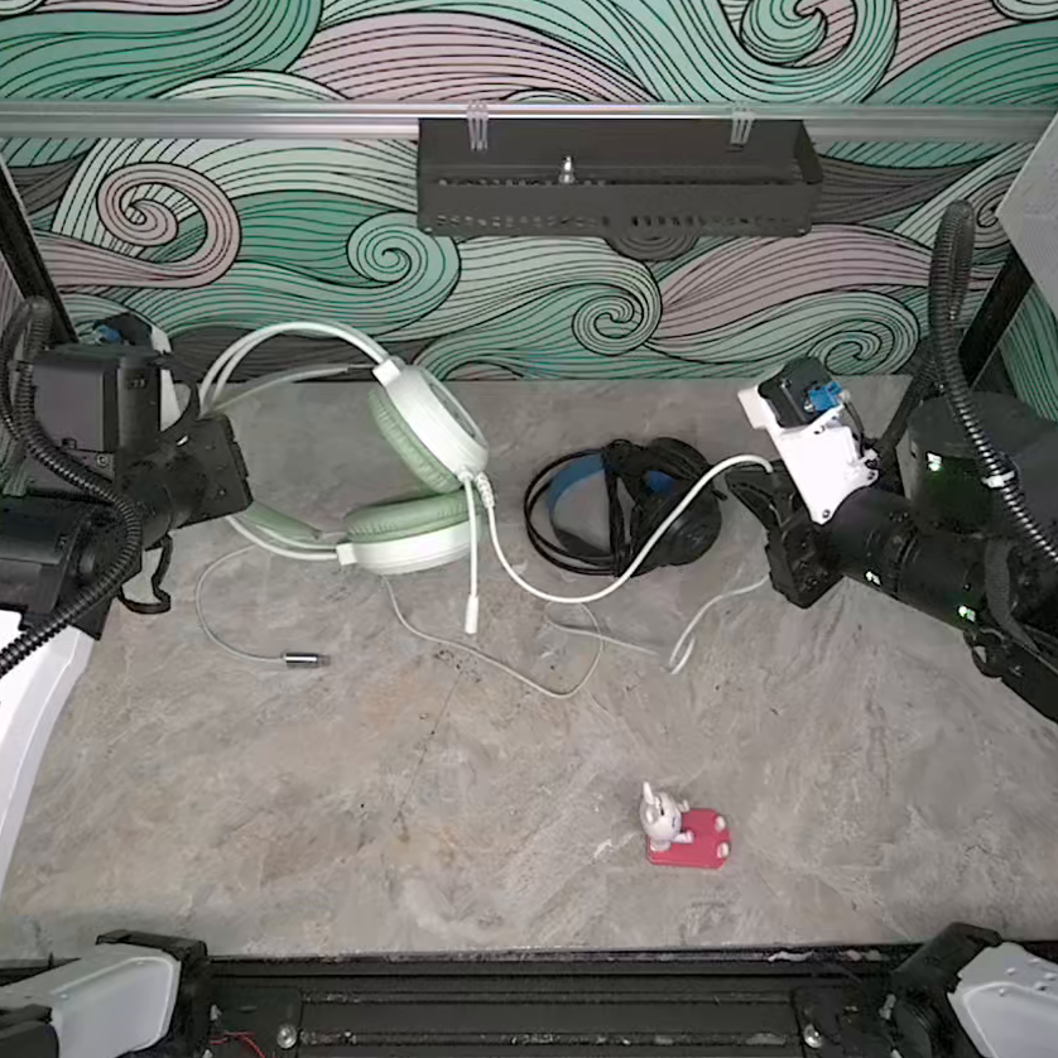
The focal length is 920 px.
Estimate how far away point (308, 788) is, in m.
0.887
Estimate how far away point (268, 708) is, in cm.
94.4
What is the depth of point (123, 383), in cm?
50.7
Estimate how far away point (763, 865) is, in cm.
84.5
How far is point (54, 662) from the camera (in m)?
0.434
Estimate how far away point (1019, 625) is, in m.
0.436
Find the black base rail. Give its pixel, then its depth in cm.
(859, 1003), 75.9 cm
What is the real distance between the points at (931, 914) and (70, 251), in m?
1.169
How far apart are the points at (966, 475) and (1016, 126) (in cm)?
74.3
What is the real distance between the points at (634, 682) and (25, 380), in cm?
68.2
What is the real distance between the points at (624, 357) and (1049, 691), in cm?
87.5
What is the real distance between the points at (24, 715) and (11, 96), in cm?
79.9
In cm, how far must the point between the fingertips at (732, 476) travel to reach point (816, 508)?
10.6
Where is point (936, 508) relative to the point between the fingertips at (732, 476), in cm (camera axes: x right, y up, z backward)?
5.1, -1.3, 18.4
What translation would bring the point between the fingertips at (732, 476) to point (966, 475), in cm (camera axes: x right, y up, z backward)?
5.5, 0.4, 20.5
